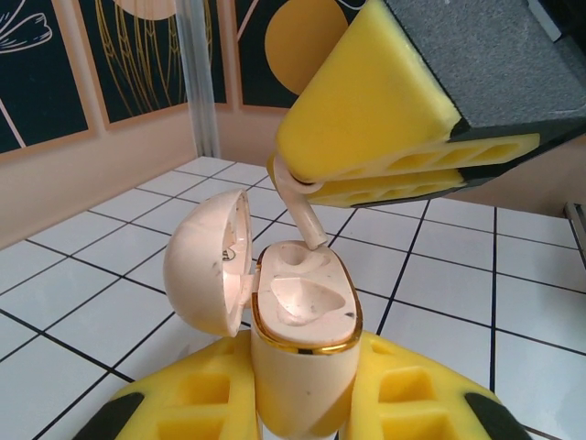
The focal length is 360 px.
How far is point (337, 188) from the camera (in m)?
0.108
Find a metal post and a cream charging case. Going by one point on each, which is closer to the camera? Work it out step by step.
Metal post: pixel (197, 73), depth: about 78.5 cm
Cream charging case: pixel (295, 367), depth: about 6.7 cm
Compare the depths: 6.7 < 78.5
Answer: cream charging case
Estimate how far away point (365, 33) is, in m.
0.076
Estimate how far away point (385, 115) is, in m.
0.076
